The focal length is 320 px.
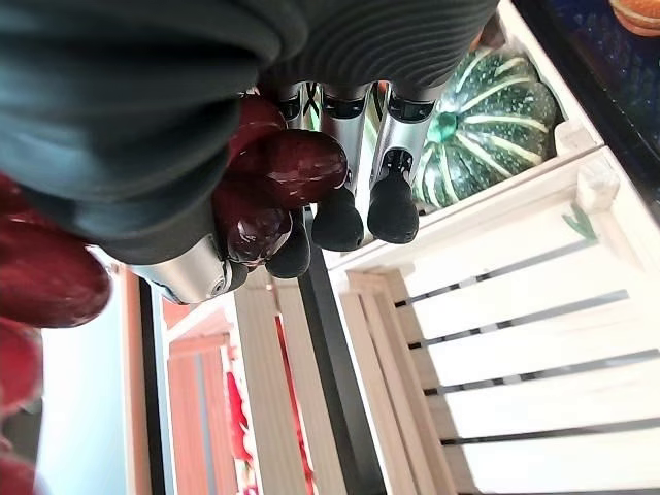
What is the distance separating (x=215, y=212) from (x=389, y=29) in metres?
0.061

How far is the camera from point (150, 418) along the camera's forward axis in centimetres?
69.5

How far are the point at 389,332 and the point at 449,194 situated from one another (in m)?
0.255

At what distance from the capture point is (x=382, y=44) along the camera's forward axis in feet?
0.252

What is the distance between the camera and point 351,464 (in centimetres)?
47.3

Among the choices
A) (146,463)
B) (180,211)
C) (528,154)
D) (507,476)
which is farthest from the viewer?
(146,463)

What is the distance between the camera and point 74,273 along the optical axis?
7.0 cm

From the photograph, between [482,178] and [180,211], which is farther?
[482,178]

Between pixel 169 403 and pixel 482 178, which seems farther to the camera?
pixel 169 403

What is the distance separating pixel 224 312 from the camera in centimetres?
57.6

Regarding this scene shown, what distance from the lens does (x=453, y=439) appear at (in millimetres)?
516

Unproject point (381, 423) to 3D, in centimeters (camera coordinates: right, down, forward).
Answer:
(9.4, 22.6, 46.8)

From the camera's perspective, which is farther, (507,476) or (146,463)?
(146,463)

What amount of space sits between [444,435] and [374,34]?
590 mm

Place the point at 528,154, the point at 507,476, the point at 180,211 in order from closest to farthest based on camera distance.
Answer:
the point at 180,211, the point at 528,154, the point at 507,476

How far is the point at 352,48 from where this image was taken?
0.255 ft

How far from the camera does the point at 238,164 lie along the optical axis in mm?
97

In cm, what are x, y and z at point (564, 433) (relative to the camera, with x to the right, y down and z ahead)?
(32.5, 22.0, 42.7)

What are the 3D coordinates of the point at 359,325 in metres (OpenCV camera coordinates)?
(0.070, 0.097, 0.521)

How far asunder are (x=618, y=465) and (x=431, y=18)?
55.3cm

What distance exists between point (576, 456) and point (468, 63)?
523 mm

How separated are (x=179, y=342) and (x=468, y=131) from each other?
27.22 inches

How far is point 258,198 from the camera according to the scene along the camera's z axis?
9.1 centimetres
